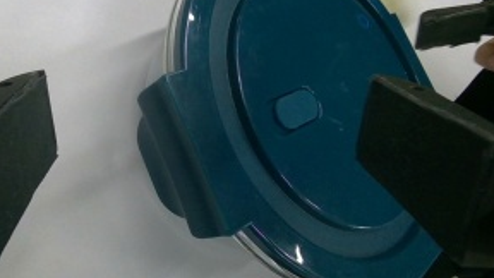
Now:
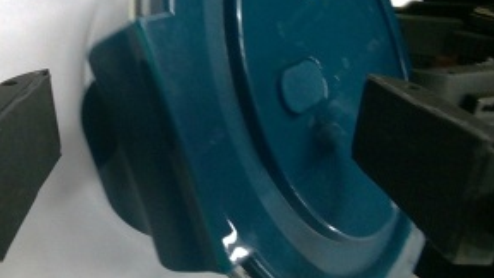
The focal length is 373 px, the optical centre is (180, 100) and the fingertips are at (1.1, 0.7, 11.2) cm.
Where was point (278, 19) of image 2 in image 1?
[273, 62]
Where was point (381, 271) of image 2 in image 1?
[396, 257]
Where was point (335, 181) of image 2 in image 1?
[332, 179]
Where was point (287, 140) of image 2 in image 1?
[283, 148]
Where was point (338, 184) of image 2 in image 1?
[336, 182]
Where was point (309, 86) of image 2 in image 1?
[303, 108]
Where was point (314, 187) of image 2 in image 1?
[311, 183]
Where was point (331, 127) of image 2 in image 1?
[328, 139]
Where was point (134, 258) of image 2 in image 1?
[191, 253]
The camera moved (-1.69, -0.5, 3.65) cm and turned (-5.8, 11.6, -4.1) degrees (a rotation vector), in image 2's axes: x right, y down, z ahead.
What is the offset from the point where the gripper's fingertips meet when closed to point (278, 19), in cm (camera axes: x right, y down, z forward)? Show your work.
In image 1: (273, 62)
Lens distortion: small
With the camera's turn undone = (273, 62) rotated by (5.8, -11.6, 4.1) degrees = (200, 29)
Disparity in x = 200 - 278 = -78 px
Pixels from centre = 200 - 180 = 20 px
Depth = (focal length * move right - pixels from centre * move ahead) / disparity = (373 * (-1.69) - 20 * 3.65) / (-78) = (-630.37 - 73) / (-78) = -703.37 / (-78) = 9.0 cm
Right of the camera = (x - centre x) * depth / focal length = (278 - 180) * 9.0 / 373 = 2.4 cm
Down from the camera = (y - centre y) * depth / focal length = (19 - 100) * 9.0 / 373 = -2.0 cm
Offset = (right, down, depth) - fingertips = (2.4, -2.0, 9.0) - (1.1, 0.7, 11.2) = (1.3, -2.7, -2.2) cm
Between the fingers? no
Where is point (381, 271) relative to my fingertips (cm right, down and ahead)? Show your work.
In image 1: (396, 257)
Lens distortion: small
With the camera's turn undone = (396, 257) rotated by (5.8, -11.6, 4.1) degrees = (290, 214)
Disparity in x = 290 - 381 = -91 px
Pixels from centre = 290 - 180 = 110 px
Depth = (focal length * move right - pixels from centre * move ahead) / disparity = (373 * (-1.69) - 110 * 3.65) / (-91) = (-630.37 - 401.5) / (-91) = -1031.87 / (-91) = 11.3 cm
Right of the camera: about 6.2 cm
Down from the camera: about 5.3 cm
Offset = (right, down, depth) - fingertips = (6.2, 5.3, 11.3) - (1.1, 0.7, 11.2) = (5.1, 4.6, 0.1) cm
Between the fingers? no
